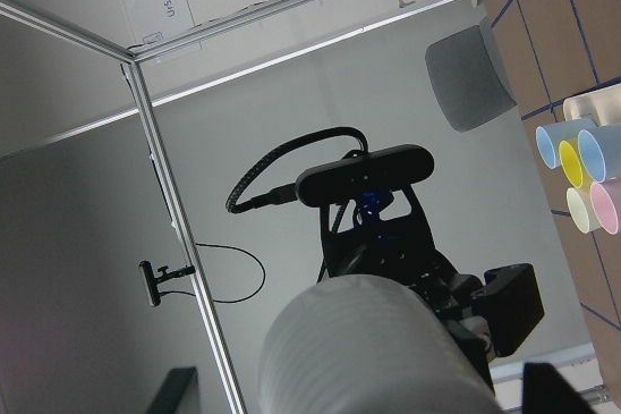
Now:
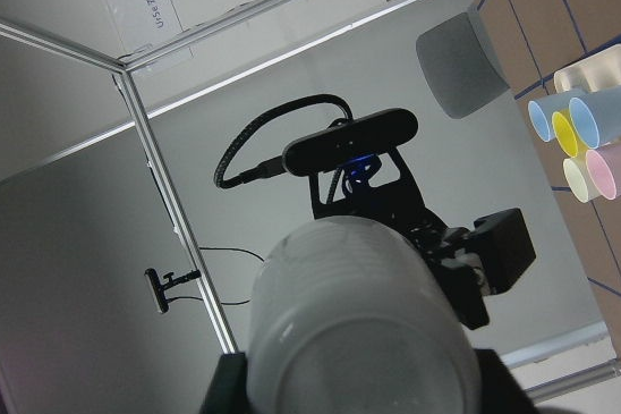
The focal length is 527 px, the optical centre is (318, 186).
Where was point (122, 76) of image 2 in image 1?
[131, 66]
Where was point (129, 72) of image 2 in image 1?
[138, 62]
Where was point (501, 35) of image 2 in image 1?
[513, 56]
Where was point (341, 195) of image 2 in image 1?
[350, 225]
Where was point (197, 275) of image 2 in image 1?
[192, 270]
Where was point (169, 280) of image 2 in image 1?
[163, 274]
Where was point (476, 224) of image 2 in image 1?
[487, 277]
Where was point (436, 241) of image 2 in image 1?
[445, 296]
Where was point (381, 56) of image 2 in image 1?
[390, 62]
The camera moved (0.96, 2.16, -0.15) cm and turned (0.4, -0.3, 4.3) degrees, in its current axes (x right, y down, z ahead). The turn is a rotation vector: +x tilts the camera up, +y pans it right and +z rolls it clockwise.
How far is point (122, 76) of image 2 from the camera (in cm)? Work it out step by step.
In image 1: (131, 66)
Lens distortion: small
With the camera's turn undone = (131, 66) rotated by (-0.4, 0.3, -4.3) degrees = (126, 84)
Shift in y = 84 - 76 = 8 px, too small to triangulate
Estimated depth ≈ 142.4 cm
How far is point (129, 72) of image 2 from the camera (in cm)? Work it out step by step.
In image 1: (138, 62)
Lens distortion: small
With the camera's turn undone = (138, 62) rotated by (-0.4, 0.3, -4.3) degrees = (133, 80)
Shift in y = 80 - 72 = 8 px, too small to triangulate
Estimated depth ≈ 144.5 cm
